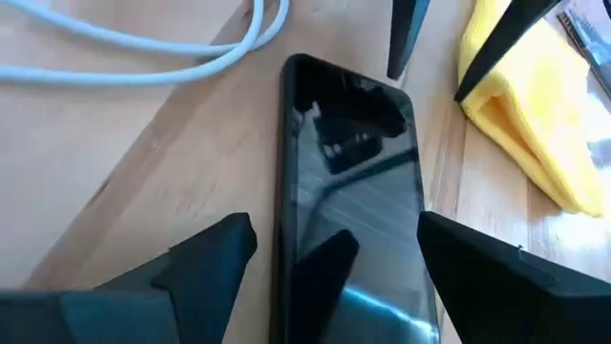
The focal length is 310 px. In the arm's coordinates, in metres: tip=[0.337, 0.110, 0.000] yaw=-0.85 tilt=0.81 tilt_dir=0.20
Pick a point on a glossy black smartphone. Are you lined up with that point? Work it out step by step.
Glossy black smartphone: at (353, 202)
Spot straight below the gripper: (329, 230)
Error right in the image ≈ 0.012 m
Error up in the image ≈ 0.012 m
Image right, in the arm's axes = (cos(yaw), sin(yaw)) = (cos(-0.85), sin(-0.85)) = (0.660, -0.751)
Image up, in the arm's axes = (-sin(yaw), cos(yaw)) = (0.751, 0.660)
Move = error right · image right + error up · image up = 0.012 · (0.660, -0.751) + 0.012 · (0.751, 0.660) = (0.017, -0.001) m
Target = tip + move = (0.337, 0.110) + (0.017, -0.001) = (0.354, 0.109) m
Length of the move = √(0.017² + (-0.001)²) = 0.017 m
Lined up (within 0.02 m)? 0.017 < 0.02, so yes
